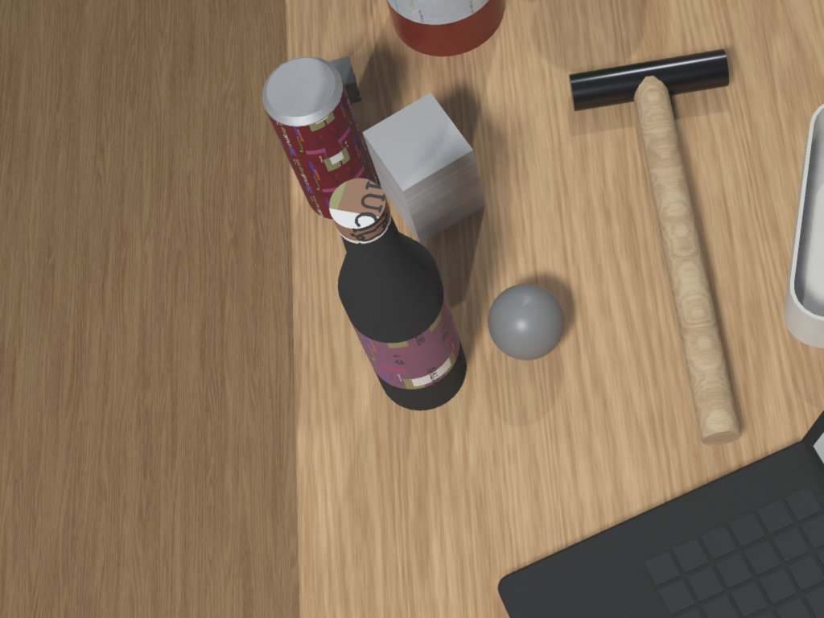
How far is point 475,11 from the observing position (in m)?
0.969

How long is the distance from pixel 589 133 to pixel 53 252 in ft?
3.851

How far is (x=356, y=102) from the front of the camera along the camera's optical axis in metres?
1.000

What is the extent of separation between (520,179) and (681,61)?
0.141 m

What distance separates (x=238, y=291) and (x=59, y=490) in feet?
1.185

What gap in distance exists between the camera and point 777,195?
914 mm

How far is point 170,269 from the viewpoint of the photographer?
1891mm

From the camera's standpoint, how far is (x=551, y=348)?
2.843 feet

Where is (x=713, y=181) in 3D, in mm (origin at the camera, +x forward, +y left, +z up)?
(926, -210, 89)

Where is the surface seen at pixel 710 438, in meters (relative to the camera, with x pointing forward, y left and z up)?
(0.833, -0.187, -0.081)

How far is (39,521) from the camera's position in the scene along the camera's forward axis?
5.778 feet

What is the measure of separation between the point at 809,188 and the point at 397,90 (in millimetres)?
308

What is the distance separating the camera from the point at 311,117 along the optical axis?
2.757ft

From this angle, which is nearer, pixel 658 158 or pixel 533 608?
pixel 533 608

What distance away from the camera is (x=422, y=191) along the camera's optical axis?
34.89 inches

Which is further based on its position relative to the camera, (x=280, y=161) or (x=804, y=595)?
(x=280, y=161)

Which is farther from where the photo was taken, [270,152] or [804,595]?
[270,152]
